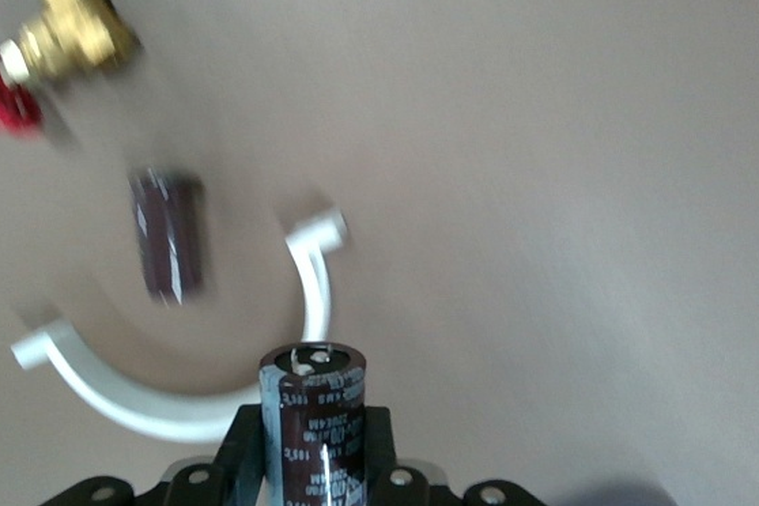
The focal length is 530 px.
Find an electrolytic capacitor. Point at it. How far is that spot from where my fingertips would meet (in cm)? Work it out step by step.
Where the fingertips would meet: pixel (312, 455), depth ~ 16.4 cm
Electrolytic capacitor: pixel (310, 435), depth ~ 14.0 cm
Forward = object depth - fingertip depth = 14.0 - 16.4 = -2.4 cm
Right of the fingertips ~ 0.1 cm
Down from the fingertips ~ -1.4 cm
Straight-line distance = sqrt(forward**2 + right**2 + down**2) = sqrt((-2.4)**2 + 0.1**2 + (-1.4)**2) = 2.8 cm
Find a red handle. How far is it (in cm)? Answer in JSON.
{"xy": [7, 102], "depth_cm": 23.5}
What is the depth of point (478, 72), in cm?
24.6
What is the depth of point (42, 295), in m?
0.306
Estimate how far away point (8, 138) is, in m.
0.275
